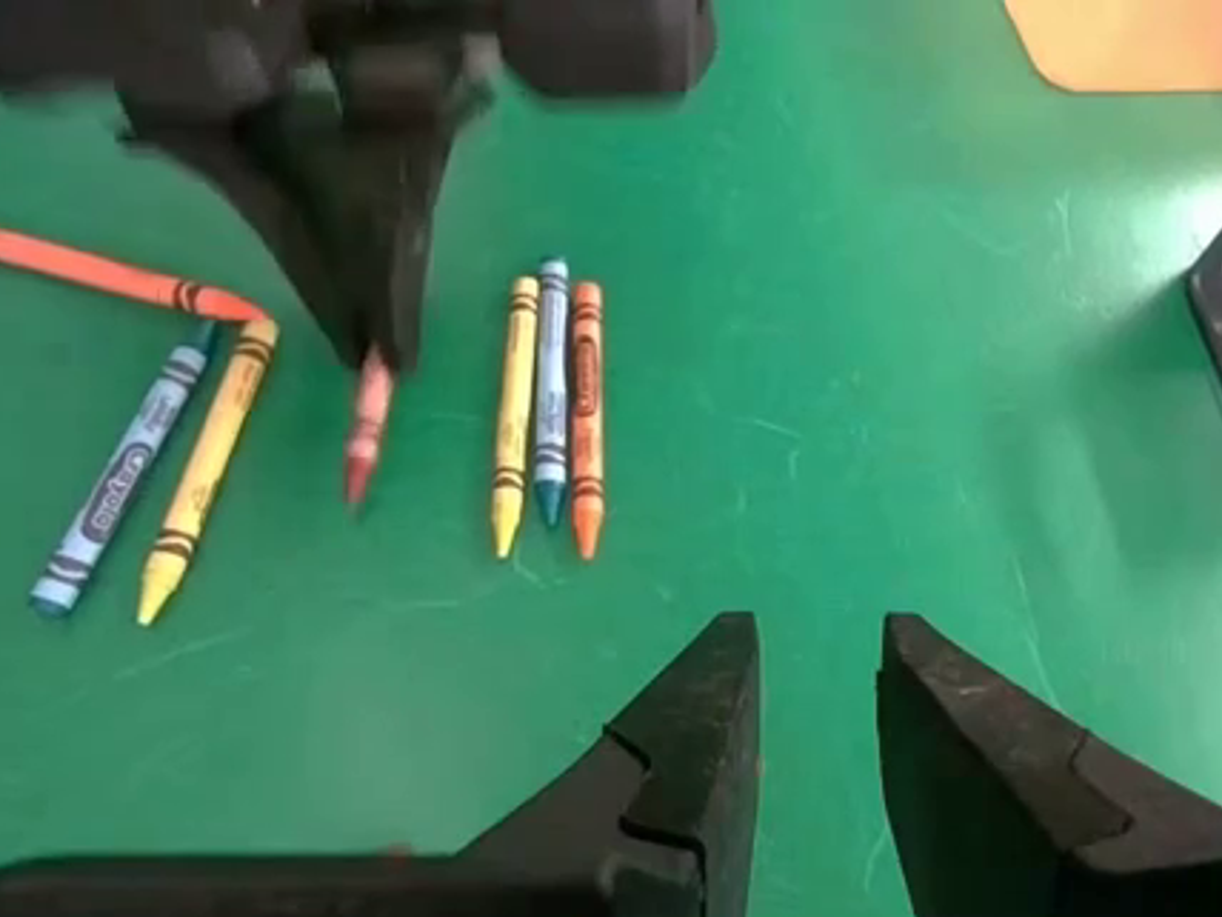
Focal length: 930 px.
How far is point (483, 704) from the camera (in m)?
0.246
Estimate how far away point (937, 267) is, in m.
0.344
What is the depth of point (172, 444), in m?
0.253
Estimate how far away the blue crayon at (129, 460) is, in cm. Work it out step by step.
Actual size ≈ 8.8 cm
Endpoints: (45, 611), (205, 324)
Apparent size = √((205 − 45)² + (611 − 324)²) = 329 px
Distance = focal length × actual size / apparent size = 930 × 8.8 / 329 = 24.9 cm
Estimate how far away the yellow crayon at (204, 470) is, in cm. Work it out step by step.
Actual size ≈ 9.1 cm
Endpoints: (142, 624), (266, 320)
Apparent size = √((266 − 142)² + (624 − 320)²) = 328 px
Distance = focal length × actual size / apparent size = 930 × 9.1 / 328 = 25.8 cm
